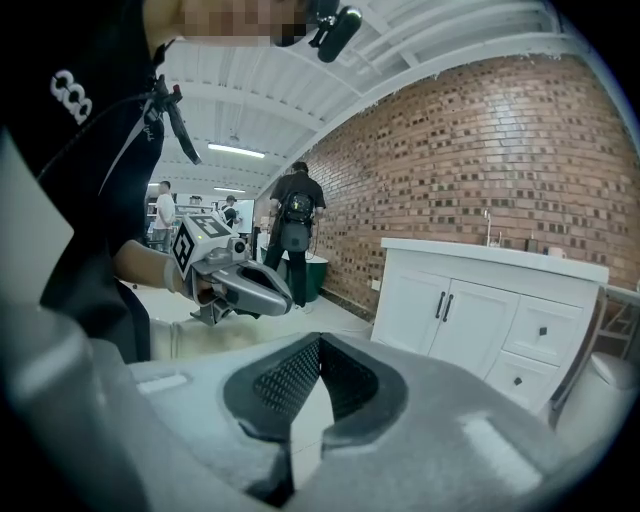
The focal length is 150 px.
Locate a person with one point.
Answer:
[297, 183]

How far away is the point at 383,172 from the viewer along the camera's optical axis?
4.280 feet

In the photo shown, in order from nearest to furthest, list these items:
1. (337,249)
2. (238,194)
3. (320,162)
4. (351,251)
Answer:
(351,251)
(337,249)
(320,162)
(238,194)

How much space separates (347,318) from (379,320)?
28.60 inches

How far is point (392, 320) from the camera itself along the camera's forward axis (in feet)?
2.438

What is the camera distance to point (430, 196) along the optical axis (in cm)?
96.3

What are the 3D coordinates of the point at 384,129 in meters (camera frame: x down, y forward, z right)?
(-1.303, 1.244, 0.674)

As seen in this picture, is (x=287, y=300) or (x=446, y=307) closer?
(x=287, y=300)

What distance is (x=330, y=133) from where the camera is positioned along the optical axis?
200.8cm

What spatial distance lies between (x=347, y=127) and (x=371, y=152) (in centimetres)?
72.0

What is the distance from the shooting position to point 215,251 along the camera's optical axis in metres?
0.185

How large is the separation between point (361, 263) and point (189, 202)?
6.992 m

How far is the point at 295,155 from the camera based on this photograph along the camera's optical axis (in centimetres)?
305.6

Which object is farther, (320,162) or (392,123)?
(320,162)

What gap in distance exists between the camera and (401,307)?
707mm

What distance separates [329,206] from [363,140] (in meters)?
0.938

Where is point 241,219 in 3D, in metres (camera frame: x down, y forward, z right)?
(-0.873, 3.569, -2.033)

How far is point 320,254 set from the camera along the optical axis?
2.155 m
